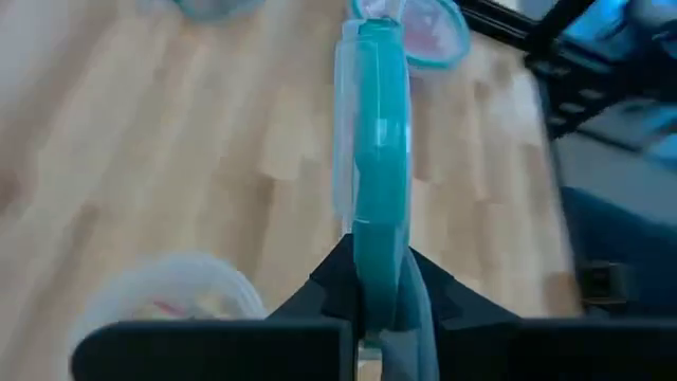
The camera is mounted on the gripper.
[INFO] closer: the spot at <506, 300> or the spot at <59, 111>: The spot at <59, 111>.
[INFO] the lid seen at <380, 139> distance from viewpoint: 0.066 meters.
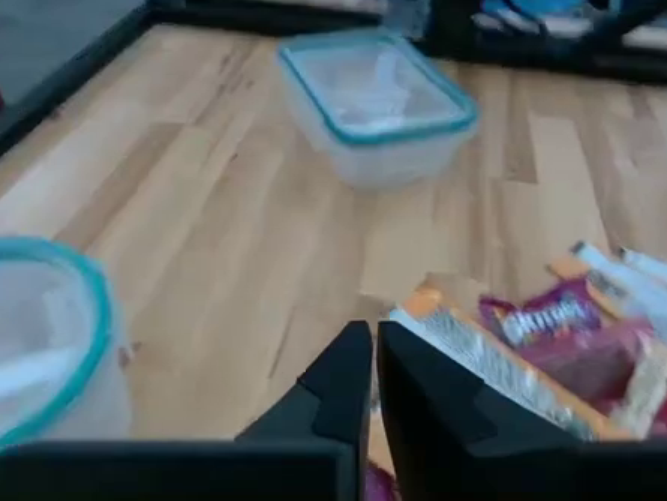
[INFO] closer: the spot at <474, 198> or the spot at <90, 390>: The spot at <90, 390>.
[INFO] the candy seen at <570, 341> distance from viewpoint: 0.297 meters.
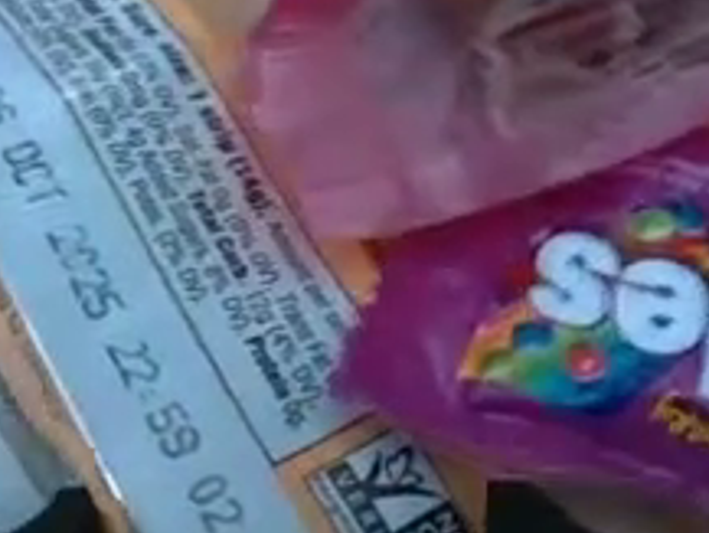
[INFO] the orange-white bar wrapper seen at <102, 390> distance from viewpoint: 0.100 meters.
